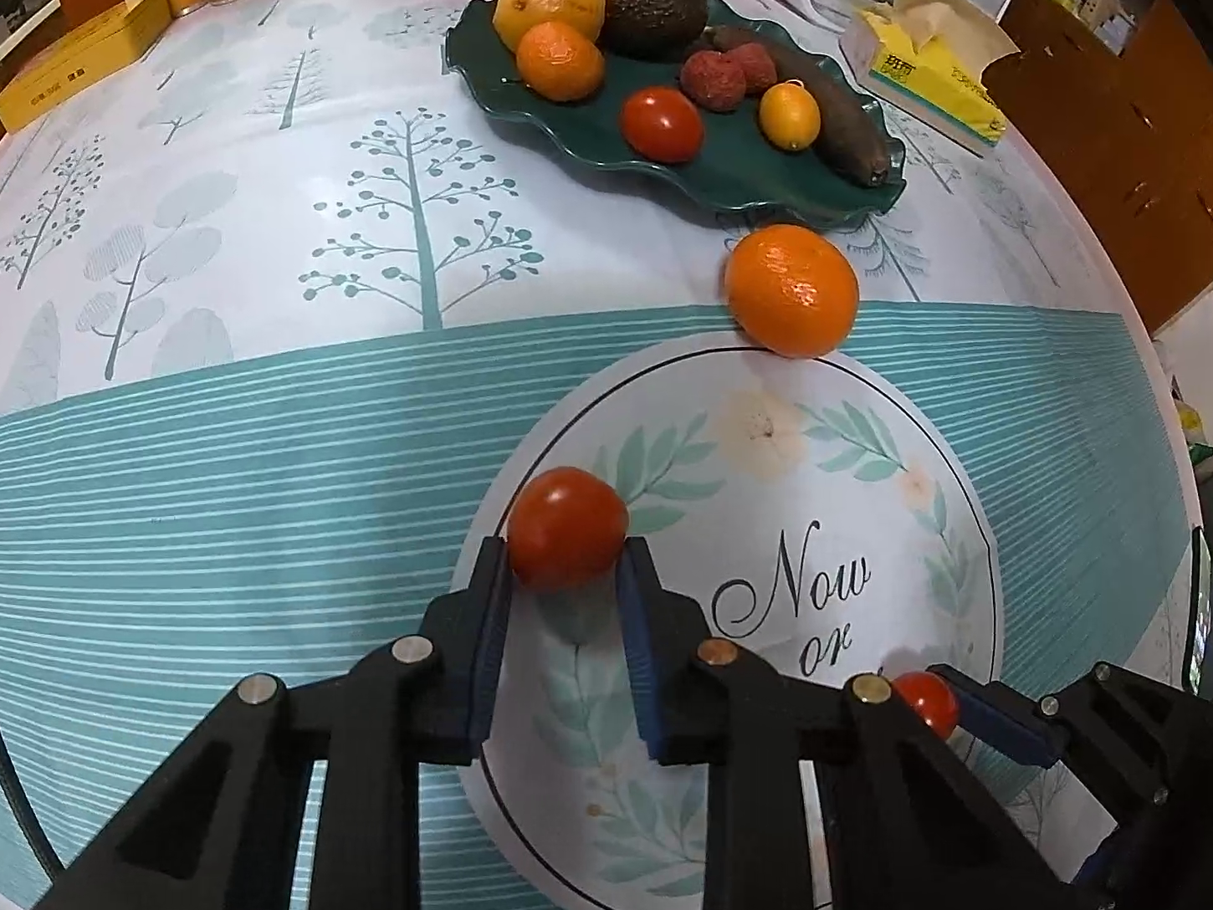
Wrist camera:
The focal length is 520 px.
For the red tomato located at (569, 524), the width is 3 cm.
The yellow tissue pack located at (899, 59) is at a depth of 24 cm.
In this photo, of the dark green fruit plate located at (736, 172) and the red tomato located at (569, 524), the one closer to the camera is the red tomato.
